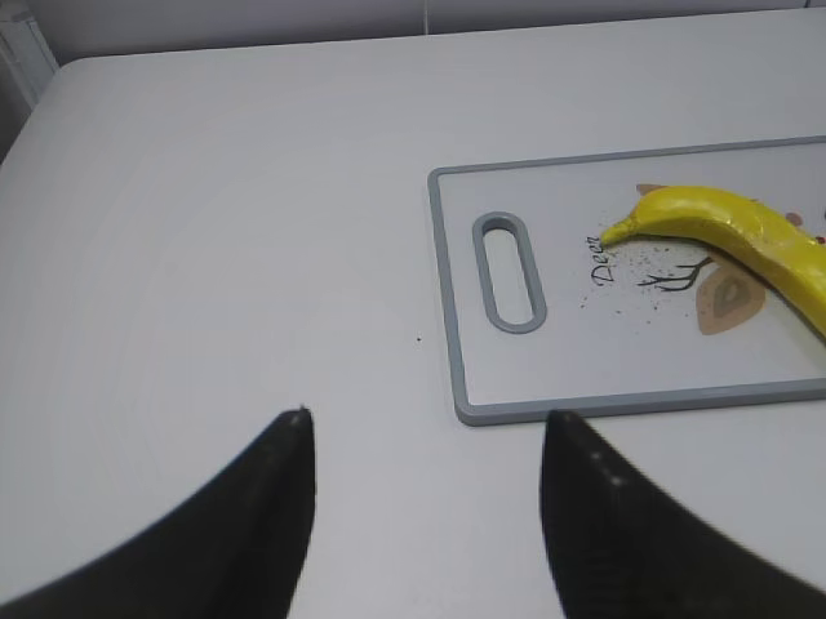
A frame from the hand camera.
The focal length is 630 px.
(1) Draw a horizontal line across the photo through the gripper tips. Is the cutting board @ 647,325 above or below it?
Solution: In the photo, the cutting board @ 647,325 is above the gripper tips.
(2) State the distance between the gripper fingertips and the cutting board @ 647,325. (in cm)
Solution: I estimate 32.0 centimetres.
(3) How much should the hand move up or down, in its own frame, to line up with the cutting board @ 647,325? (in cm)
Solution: Move the gripper 9.1 centimetres down.
